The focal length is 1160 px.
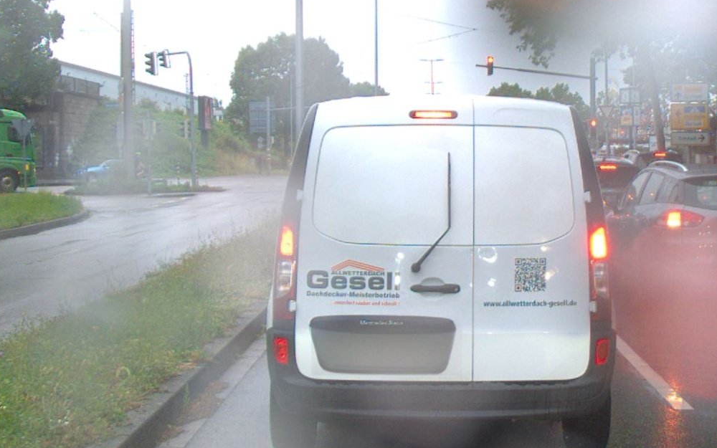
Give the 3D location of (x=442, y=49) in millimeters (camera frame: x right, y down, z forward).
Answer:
(396, -783, 5403)

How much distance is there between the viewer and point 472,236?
5.47m

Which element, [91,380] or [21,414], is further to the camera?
[91,380]

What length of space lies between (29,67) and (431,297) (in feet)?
92.7

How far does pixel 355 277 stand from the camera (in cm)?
550

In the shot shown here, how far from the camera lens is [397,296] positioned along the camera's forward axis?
5463mm

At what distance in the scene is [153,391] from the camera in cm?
683

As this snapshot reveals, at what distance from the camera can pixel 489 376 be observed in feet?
17.9

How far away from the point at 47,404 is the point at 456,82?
2.74 metres

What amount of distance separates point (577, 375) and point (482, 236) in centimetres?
77

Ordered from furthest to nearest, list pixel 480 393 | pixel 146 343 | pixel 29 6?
pixel 29 6
pixel 146 343
pixel 480 393

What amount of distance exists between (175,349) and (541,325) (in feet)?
9.51

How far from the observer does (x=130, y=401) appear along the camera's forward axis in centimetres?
646

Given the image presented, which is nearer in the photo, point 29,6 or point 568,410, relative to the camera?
point 568,410

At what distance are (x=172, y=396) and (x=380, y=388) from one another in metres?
1.46

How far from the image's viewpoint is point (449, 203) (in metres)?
5.46

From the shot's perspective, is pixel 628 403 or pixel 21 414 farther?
pixel 21 414

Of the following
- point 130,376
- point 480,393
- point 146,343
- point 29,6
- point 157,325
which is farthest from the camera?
point 29,6

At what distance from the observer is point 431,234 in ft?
18.0

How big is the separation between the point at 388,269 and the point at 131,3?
1950 inches

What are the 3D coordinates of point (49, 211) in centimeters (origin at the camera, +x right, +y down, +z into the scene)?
(-835, -34, 3233)

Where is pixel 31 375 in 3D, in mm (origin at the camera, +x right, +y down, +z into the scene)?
(-1910, 839, 7070)

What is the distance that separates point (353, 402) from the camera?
5446mm
